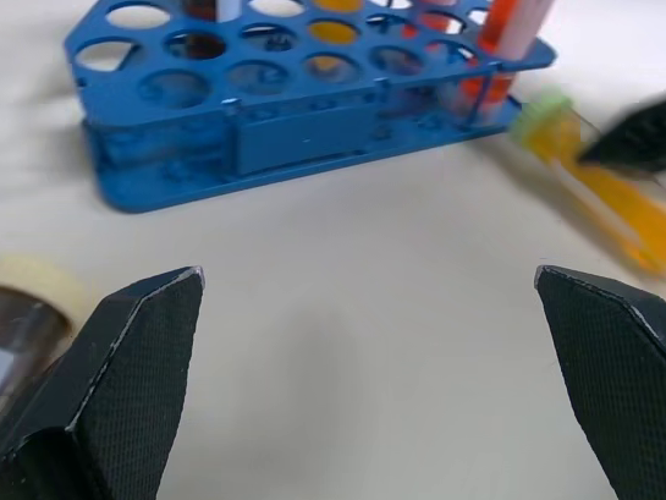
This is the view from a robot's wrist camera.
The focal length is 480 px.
Guess how far point x=351, y=422 is from the lens. Measure in centimeters. Answer in a sentence.
In this image, the depth of point x=351, y=422 is roughly 15.3 centimetres.

Quick sanity check: point x=495, y=126 more than 40 centimetres out from the camera? (yes/no)
no

Is point x=356, y=172 nearer the camera than point x=245, y=110 is? (yes/no)
no

Distance of point x=343, y=424 from camera < 9 centimetres? (yes/no)
no

